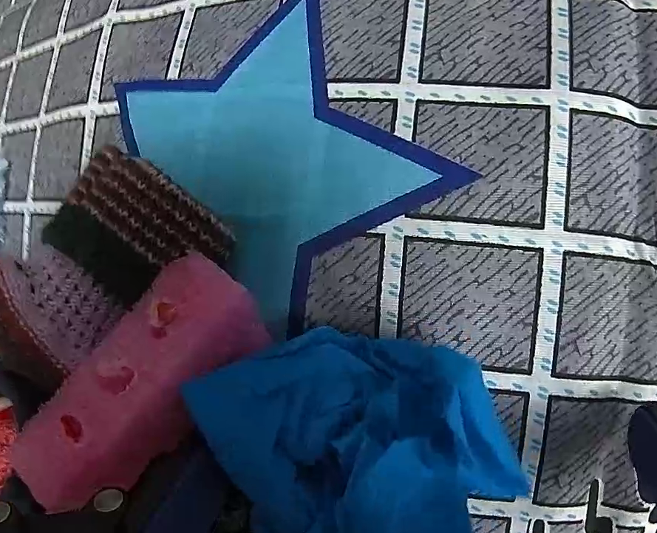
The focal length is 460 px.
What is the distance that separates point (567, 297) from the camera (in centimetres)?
9.4

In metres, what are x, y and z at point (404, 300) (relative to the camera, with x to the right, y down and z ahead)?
(0.018, 0.008, 0.107)

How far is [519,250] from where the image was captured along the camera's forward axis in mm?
97

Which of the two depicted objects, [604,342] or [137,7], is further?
[137,7]

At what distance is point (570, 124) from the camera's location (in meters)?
0.091

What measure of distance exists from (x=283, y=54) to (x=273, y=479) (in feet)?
0.343

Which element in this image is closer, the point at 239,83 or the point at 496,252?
the point at 496,252

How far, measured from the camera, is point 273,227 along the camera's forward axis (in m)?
0.119

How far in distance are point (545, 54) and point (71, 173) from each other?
6.36 inches

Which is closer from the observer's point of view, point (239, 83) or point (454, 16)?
point (454, 16)

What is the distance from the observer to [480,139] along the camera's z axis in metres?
0.099

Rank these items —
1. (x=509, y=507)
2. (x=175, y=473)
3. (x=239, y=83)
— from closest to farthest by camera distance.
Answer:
(x=175, y=473), (x=509, y=507), (x=239, y=83)

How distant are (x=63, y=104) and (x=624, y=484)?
229 mm

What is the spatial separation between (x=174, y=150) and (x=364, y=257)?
68 mm

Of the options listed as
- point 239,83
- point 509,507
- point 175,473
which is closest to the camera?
point 175,473

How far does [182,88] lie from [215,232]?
48 mm

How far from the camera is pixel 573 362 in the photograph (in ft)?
0.308

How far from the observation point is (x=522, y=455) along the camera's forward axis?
99 millimetres

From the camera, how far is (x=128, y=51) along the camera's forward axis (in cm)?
13.9

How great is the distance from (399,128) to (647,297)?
7.2cm

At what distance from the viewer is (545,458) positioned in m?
0.097

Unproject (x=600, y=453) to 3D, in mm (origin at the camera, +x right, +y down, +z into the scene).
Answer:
(65, 48, 92)

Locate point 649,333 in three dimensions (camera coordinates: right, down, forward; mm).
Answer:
(74, 16, 86)
